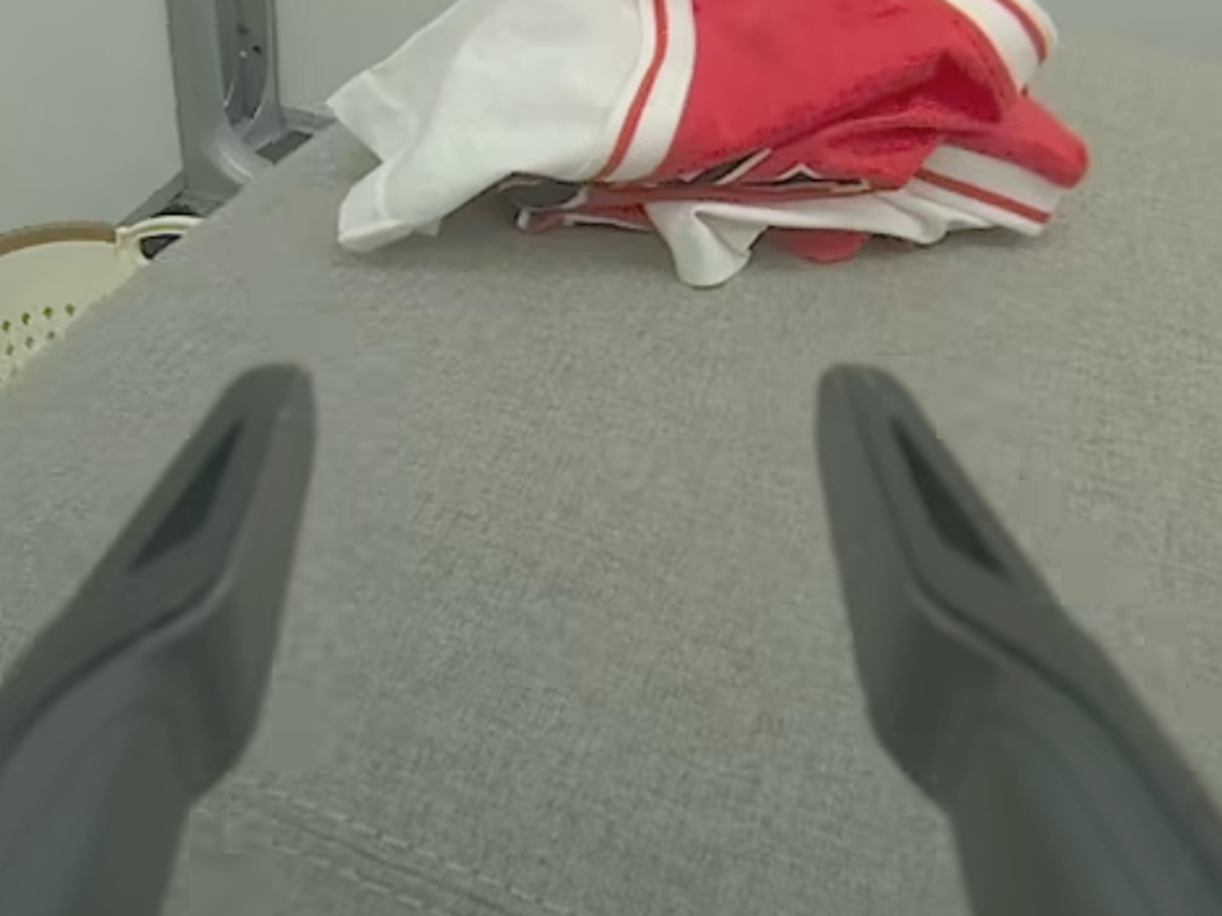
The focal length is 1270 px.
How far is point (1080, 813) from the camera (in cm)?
6.6
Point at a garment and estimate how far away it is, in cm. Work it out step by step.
Pixel: (712, 73)
Edge pixels: (395, 53), (1051, 116)
Size in the image = √((1051 - 395)² + (116 - 53)²) = 659 px
Actual size ≈ 19.4 cm
Depth = focal length · actual size / size in the image = 1270 · 19.4 / 659 = 37.4 cm
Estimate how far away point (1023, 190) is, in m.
0.36
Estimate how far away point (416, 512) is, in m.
0.28
